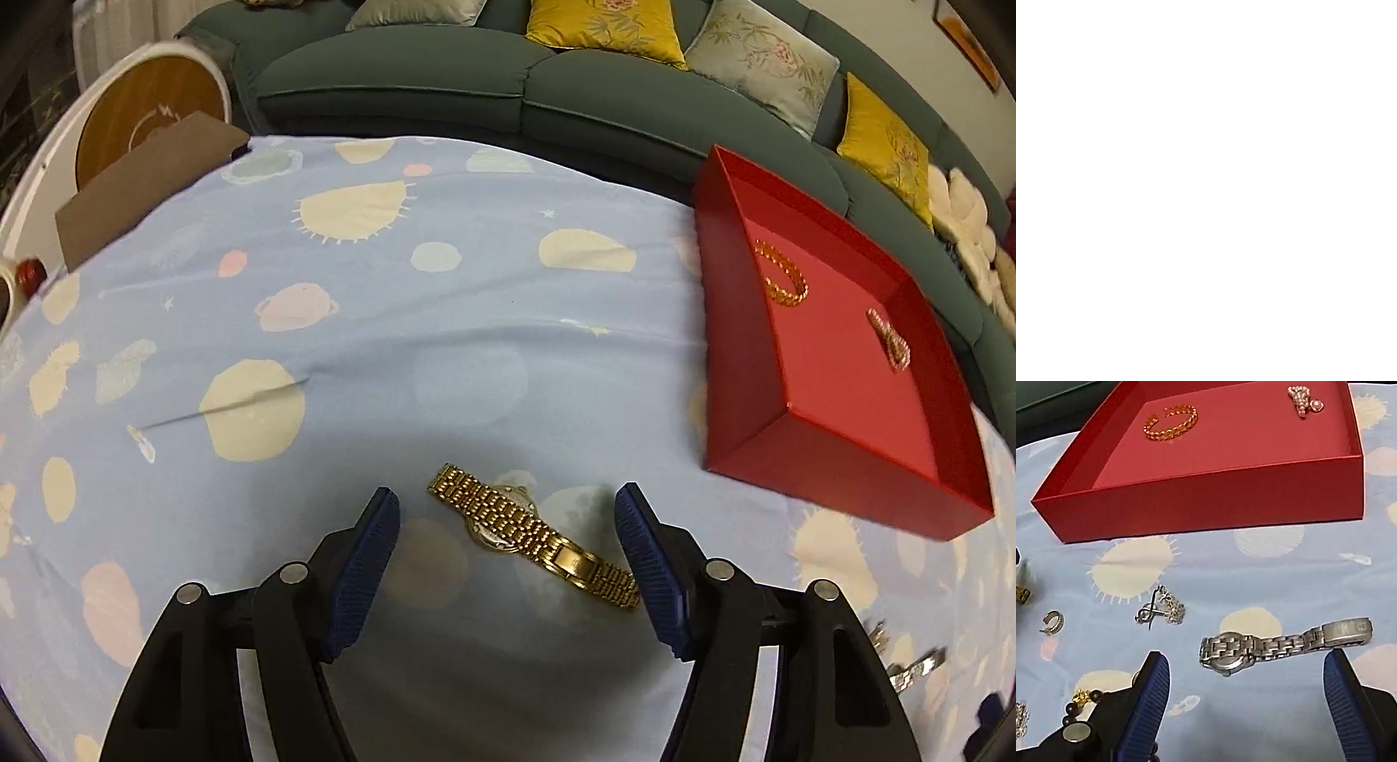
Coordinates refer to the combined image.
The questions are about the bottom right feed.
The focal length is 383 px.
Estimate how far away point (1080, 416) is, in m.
0.946
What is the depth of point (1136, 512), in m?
0.253
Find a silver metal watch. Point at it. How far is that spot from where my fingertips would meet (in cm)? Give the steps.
Where the fingertips would meet: pixel (1246, 662), depth ≈ 12.9 cm
Silver metal watch: pixel (1281, 646), depth ≈ 19.2 cm
Forward = object depth - fingertip depth = 19.2 - 12.9 = 6.3 cm
Right of the fingertips ≈ 1.8 cm
Down from the fingertips ≈ 0.9 cm
Total distance = √(forward² + right² + down²) = √(6.3² + 1.8² + 0.9²) = 6.6 cm
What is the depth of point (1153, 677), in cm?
10.2
